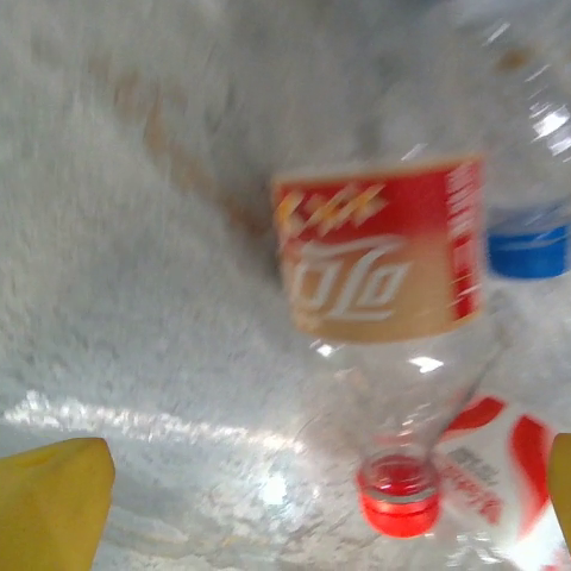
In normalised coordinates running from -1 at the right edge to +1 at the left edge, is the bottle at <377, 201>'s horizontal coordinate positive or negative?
negative
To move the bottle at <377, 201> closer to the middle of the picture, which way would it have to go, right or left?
left
